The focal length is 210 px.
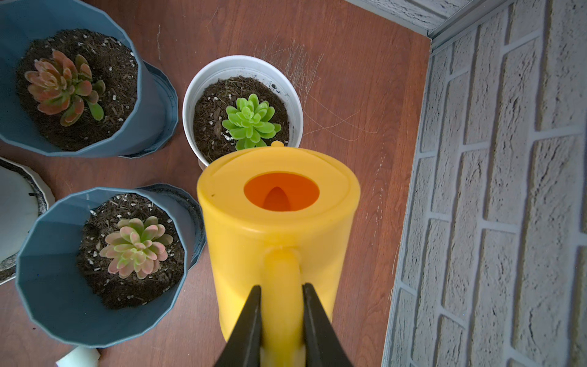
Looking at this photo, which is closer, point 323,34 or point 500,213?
point 500,213

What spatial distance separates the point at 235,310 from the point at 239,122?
0.182m

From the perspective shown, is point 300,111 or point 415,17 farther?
point 415,17

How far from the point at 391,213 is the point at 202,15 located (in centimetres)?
46.8

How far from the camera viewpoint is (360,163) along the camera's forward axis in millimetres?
392

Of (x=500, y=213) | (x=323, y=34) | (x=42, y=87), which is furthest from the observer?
(x=323, y=34)

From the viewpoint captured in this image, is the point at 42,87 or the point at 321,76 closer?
the point at 42,87

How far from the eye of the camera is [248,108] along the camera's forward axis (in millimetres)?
234

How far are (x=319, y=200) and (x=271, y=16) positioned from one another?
1.245ft

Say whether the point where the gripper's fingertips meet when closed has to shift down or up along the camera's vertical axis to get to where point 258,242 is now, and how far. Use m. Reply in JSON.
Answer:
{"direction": "up", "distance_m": 0.028}

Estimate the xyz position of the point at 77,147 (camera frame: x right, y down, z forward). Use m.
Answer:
(-0.219, -0.032, 0.219)

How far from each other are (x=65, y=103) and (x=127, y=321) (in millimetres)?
213

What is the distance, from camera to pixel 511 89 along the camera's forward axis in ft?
1.034

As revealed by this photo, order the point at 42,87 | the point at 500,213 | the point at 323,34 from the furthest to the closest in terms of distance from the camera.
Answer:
the point at 323,34, the point at 500,213, the point at 42,87

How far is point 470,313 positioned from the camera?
12.36 inches

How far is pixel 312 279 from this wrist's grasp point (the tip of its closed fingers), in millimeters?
15

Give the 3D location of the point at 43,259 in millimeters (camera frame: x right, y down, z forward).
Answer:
(-228, 71, 196)

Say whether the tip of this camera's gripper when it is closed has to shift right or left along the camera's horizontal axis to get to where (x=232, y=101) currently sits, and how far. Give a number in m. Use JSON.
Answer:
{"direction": "left", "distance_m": 0.062}

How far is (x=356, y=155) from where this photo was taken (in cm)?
39.0

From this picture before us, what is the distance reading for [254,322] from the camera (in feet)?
0.218

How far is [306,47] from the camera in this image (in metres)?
0.371

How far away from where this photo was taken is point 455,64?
0.412 metres

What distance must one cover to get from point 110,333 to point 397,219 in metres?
0.449

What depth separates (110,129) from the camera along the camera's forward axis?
225mm

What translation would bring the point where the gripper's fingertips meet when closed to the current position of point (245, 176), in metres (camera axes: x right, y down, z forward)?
(-0.021, -0.053, 0.018)

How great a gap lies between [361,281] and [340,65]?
384 millimetres

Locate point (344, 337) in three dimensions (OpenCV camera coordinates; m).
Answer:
(0.115, 0.276, 0.387)
